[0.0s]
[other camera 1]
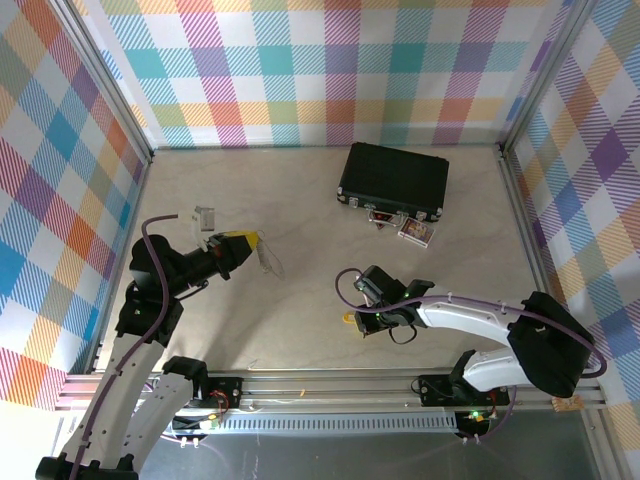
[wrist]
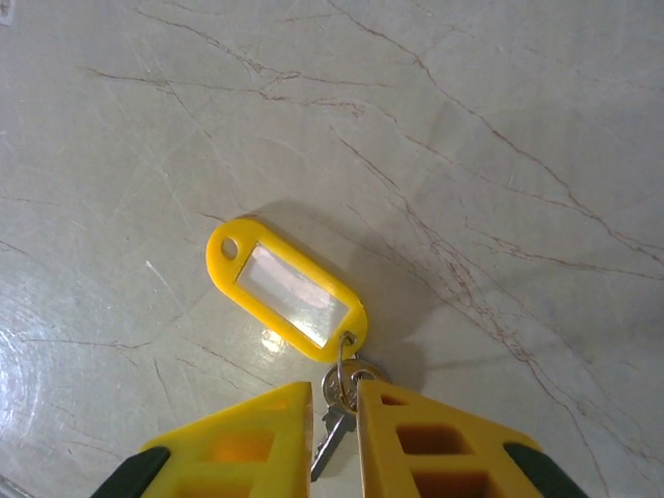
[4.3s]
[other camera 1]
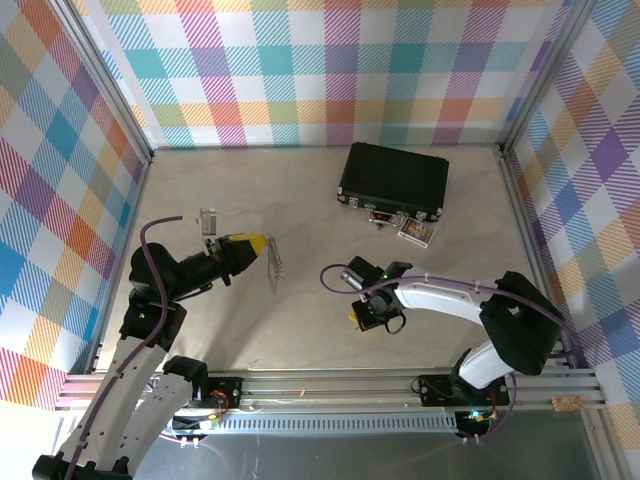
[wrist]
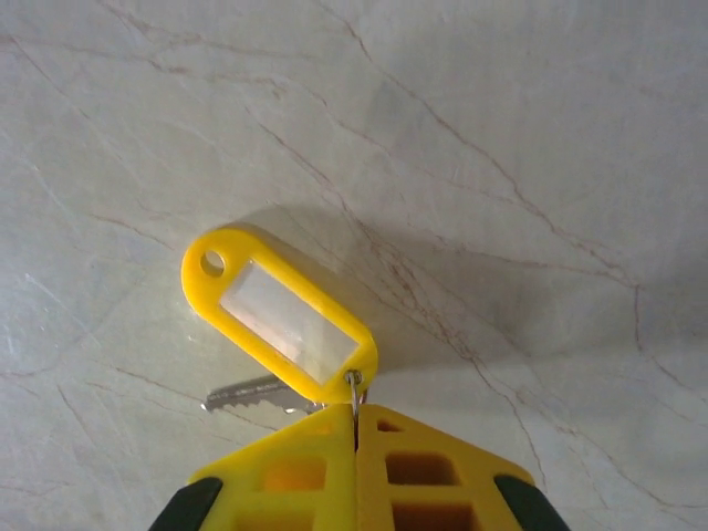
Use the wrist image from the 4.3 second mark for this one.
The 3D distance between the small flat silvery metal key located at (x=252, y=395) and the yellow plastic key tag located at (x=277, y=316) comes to 0.9 inches.
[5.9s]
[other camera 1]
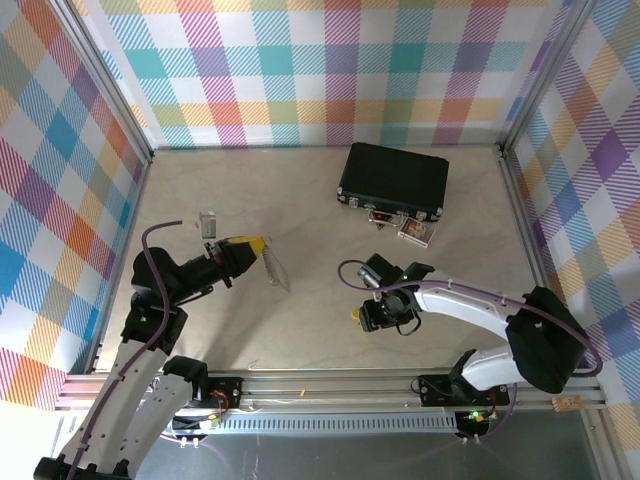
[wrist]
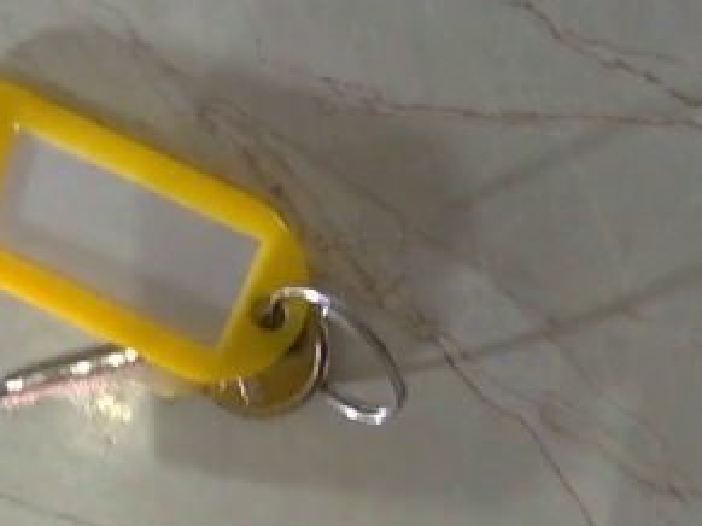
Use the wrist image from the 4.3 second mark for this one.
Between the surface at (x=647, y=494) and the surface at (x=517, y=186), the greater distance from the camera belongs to the surface at (x=647, y=494).
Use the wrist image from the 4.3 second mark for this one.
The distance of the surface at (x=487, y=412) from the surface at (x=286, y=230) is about 2.5 inches.
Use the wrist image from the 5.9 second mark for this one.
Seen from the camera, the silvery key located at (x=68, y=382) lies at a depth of 4.4 inches.
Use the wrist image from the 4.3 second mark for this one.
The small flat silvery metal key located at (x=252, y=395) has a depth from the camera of 4.2 inches.
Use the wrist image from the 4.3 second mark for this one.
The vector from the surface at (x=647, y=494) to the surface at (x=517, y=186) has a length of 3.5 inches.
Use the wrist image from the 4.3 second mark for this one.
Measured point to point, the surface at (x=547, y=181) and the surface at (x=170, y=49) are 3.0 inches apart.
